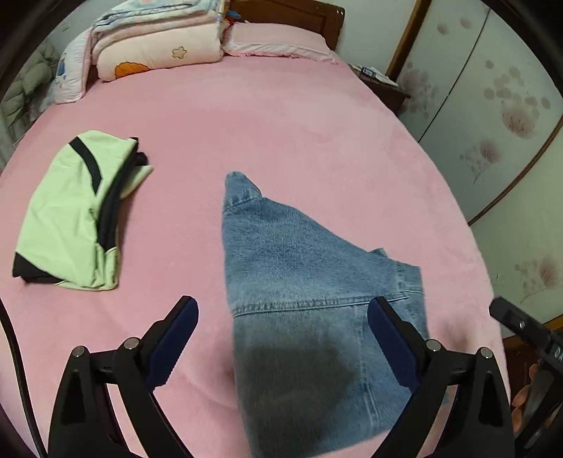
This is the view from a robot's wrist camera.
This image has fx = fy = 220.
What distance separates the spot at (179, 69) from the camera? 63.3 cm
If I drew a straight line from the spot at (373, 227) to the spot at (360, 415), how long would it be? 30.2 cm
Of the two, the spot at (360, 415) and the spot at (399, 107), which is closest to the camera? the spot at (360, 415)
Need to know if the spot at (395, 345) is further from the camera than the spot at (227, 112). no
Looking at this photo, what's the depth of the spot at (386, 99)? 117.8 cm
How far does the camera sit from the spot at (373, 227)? 36.3 cm
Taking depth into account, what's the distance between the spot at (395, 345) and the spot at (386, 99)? 167.5 cm
